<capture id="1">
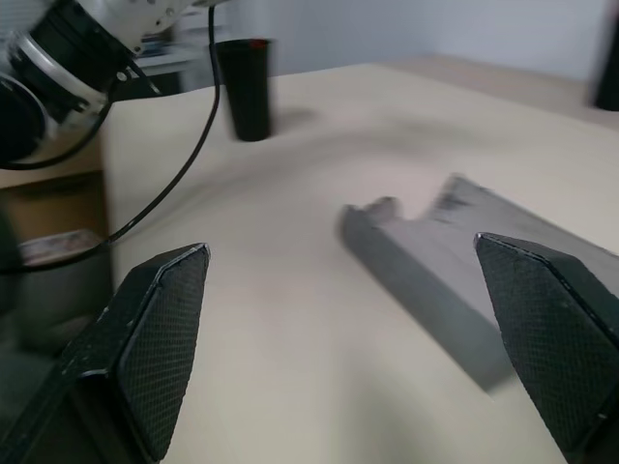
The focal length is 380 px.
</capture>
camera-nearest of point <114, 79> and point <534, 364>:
point <534, 364>
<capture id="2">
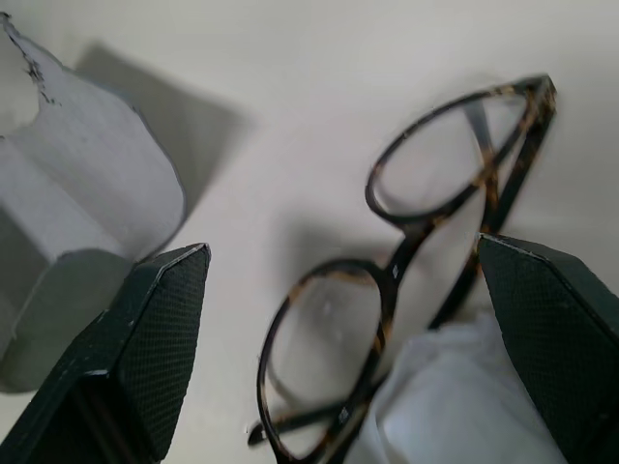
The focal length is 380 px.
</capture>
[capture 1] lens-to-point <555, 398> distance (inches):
3
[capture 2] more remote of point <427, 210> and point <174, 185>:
point <174, 185>
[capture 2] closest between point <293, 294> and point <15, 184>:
point <293, 294>
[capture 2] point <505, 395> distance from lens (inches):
3
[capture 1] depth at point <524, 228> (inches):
11
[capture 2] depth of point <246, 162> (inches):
6
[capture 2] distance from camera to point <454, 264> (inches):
5
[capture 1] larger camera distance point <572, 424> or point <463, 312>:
point <463, 312>
